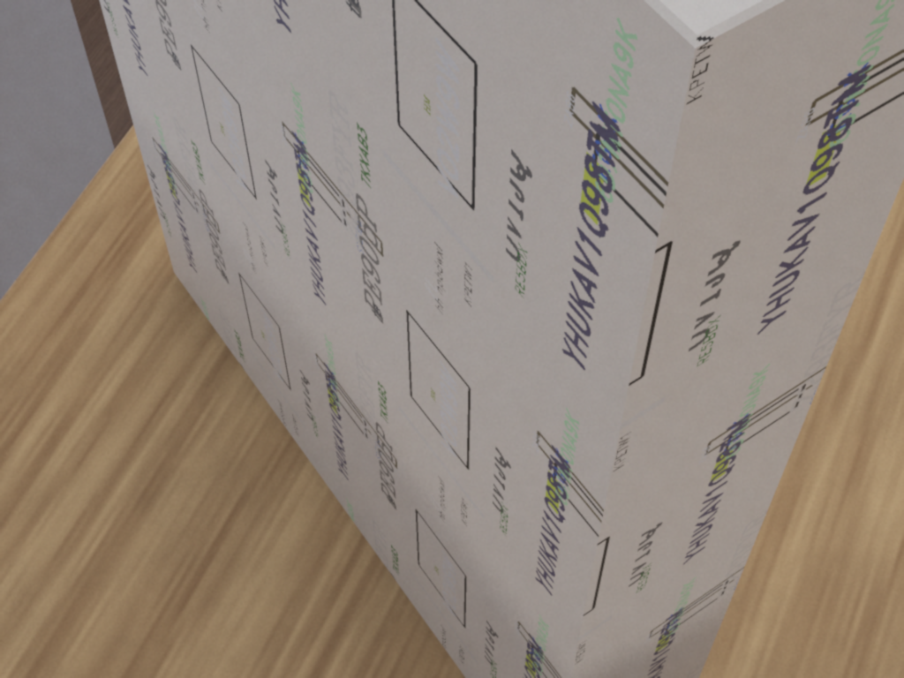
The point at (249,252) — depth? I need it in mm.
approx. 371 millimeters
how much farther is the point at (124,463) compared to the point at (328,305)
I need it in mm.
approx. 108 millimeters
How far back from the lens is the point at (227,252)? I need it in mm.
approx. 392 millimeters
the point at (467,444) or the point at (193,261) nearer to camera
the point at (467,444)
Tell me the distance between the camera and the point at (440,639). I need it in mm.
approx. 403 millimeters
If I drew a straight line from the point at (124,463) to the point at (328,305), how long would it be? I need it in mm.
approx. 137 millimeters
